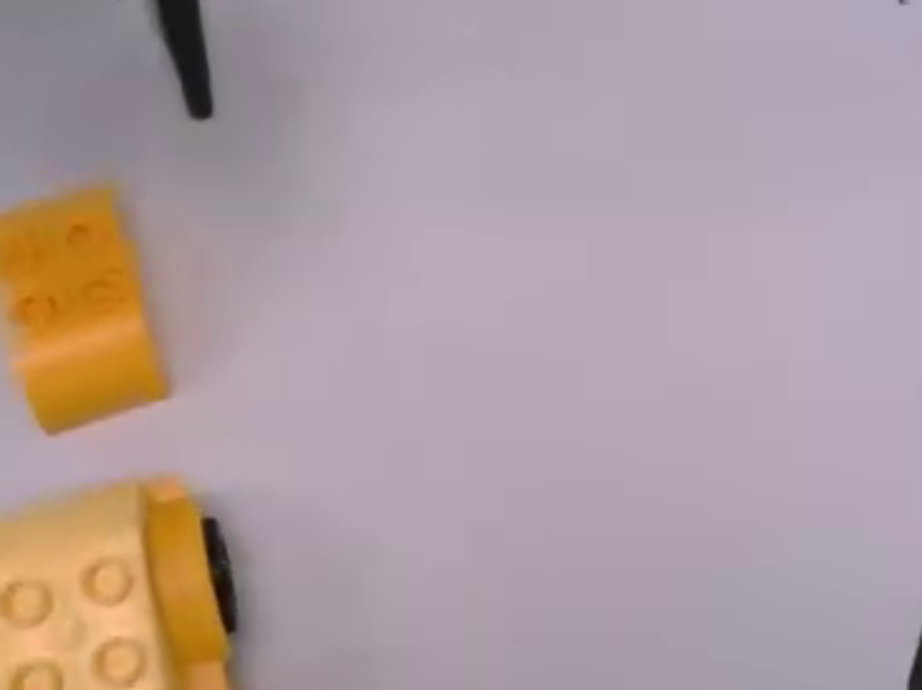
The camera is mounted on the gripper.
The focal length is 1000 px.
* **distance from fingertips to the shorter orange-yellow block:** 6.7 inches
